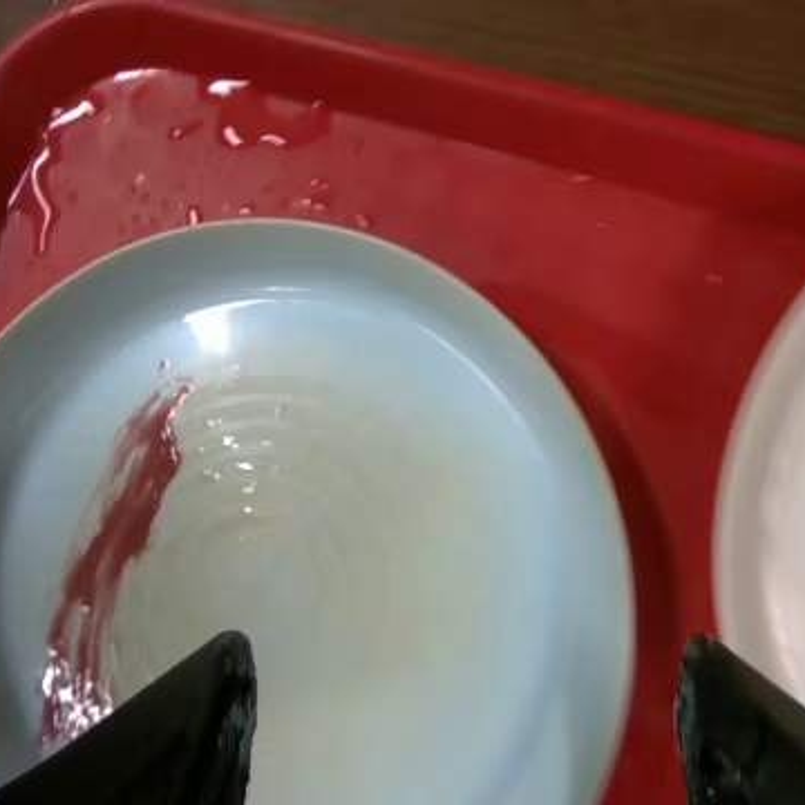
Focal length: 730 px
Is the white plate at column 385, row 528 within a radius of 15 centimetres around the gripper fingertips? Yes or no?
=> Yes
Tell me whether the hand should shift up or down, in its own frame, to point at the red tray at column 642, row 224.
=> Up
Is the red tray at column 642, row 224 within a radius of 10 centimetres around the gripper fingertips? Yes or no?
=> No
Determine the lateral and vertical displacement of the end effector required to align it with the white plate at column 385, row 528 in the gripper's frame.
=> Left: 2.0 centimetres, down: 3.4 centimetres
